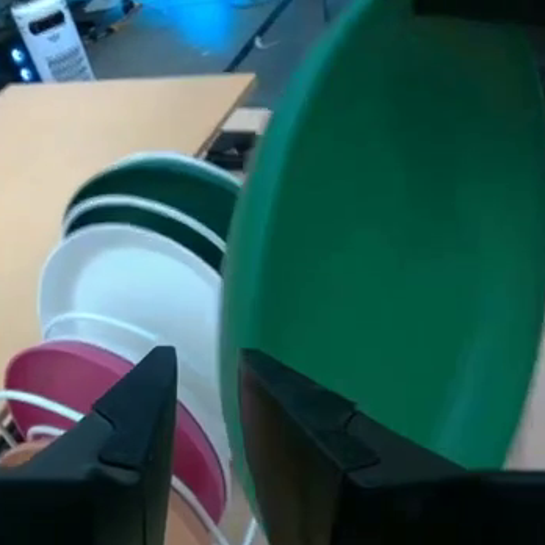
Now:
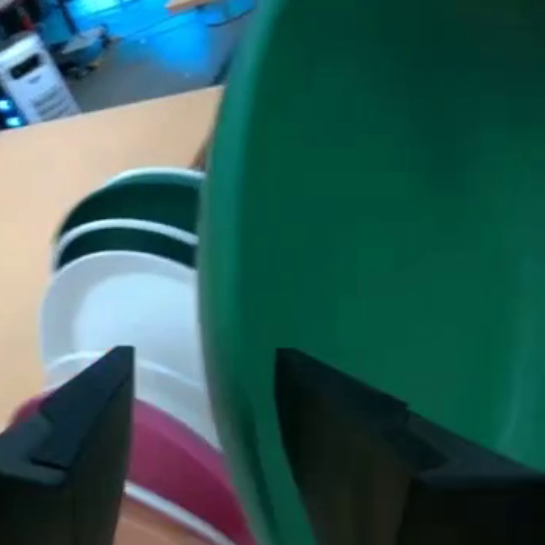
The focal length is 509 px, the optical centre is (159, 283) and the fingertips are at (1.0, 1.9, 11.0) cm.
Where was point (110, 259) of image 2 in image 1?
[117, 233]
